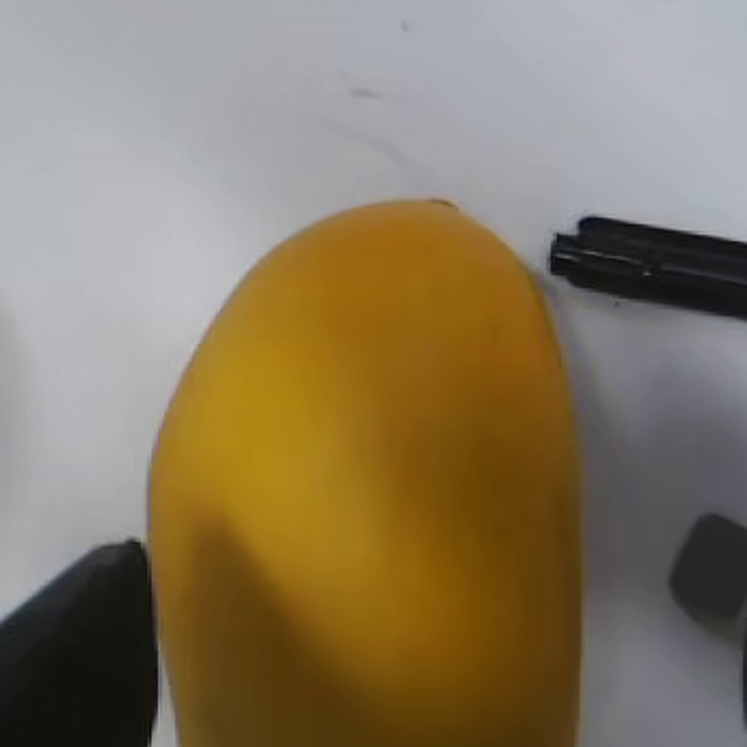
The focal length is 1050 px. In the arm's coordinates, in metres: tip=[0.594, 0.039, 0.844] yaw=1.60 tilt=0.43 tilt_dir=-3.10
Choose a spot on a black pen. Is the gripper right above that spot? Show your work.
Black pen: pixel (634, 261)
Going straight down, the gripper lands at: (442, 542)
Error right in the picture ~ 0.033 m
Error up in the picture ~ 0.050 m
Picture right, in the arm's axes = (cos(yaw), sin(yaw)) = (cos(1.60), sin(1.60)) = (-0.029, 1.000)
Picture up, in the arm's axes = (-sin(yaw), cos(yaw)) = (-1.000, -0.029)
Move = error right * picture right + error up * picture up = 0.033 * (-0.029, 1.000) + 0.050 * (-1.000, -0.029) = (-0.051, 0.032) m
Goal = tip + move = (0.594, 0.039) + (-0.051, 0.032) = (0.543, 0.071) m
Distance to move = sqrt((-0.051)**2 + 0.032**2) = 0.060 m
Lined up (within 0.02 m)? 0.060 >= 0.02, so no
